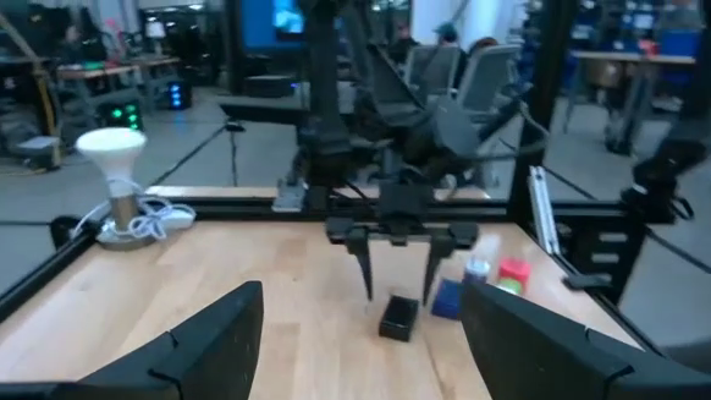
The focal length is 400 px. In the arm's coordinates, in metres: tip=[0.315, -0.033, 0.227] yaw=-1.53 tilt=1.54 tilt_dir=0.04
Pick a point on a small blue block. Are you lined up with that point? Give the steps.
Small blue block: pixel (448, 292)
Spot straight below the gripper: below the image
Offset right in the image ~ 0.144 m
Offset up in the image ~ 0.321 m
Image right, in the arm's axes = (cos(yaw), sin(yaw)) = (cos(-1.53), sin(-1.53)) = (0.041, -0.999)
Image up, in the arm's axes = (-sin(yaw), cos(yaw)) = (0.999, 0.041)
Move = offset right * image right + offset up * image up = 0.144 * (0.041, -0.999) + 0.321 * (0.999, 0.041) = (0.327, -0.131) m
Target = tip + move = (0.315, -0.033) + (0.327, -0.131) = (0.642, -0.164) m
Distance to move = sqrt(0.327**2 + (-0.131)**2) = 0.352 m
Lined up (within 0.02 m)? 0.352 >= 0.02, so no
